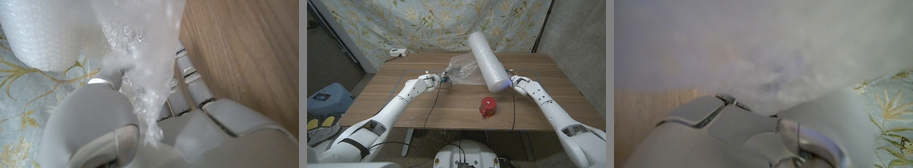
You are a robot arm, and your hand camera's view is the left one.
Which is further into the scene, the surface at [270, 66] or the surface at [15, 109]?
surface at [15, 109]

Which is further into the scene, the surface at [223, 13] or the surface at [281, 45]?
surface at [223, 13]

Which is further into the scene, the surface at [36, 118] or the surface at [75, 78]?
surface at [75, 78]

